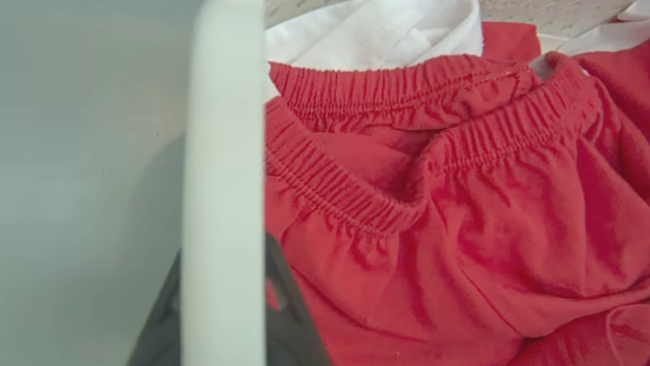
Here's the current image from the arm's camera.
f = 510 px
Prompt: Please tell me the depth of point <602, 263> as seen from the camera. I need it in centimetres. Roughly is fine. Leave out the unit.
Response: 22

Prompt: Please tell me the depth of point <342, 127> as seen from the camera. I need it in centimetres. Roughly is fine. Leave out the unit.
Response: 20

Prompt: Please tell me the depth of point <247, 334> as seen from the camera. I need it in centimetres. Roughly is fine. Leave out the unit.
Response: 7

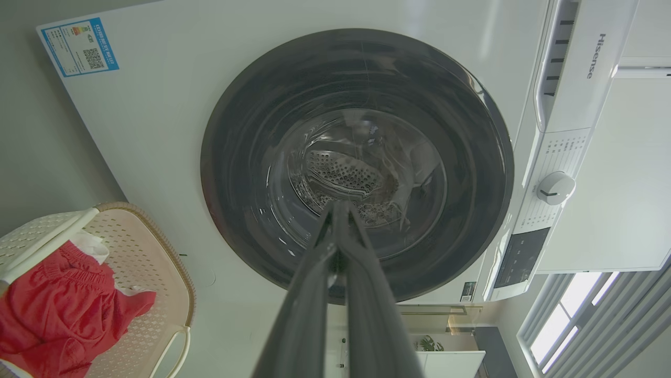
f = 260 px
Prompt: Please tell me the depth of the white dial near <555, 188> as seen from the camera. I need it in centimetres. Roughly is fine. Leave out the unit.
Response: 42

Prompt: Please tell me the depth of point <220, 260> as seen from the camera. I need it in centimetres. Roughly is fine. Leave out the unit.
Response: 55

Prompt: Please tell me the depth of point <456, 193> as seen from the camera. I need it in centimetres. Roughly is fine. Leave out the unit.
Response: 39

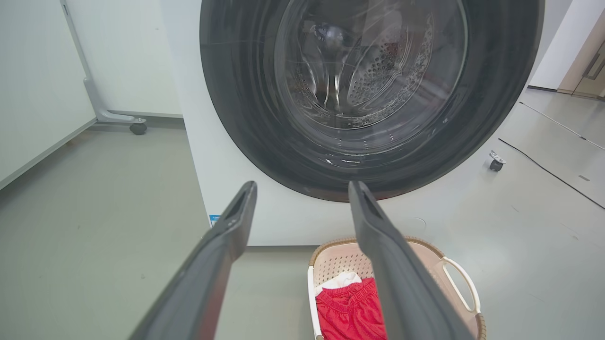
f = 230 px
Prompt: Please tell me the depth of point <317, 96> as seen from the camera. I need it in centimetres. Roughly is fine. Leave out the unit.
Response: 41

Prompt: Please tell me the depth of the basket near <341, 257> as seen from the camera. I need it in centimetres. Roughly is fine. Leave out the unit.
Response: 51

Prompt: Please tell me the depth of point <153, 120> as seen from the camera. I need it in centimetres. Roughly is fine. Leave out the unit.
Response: 116

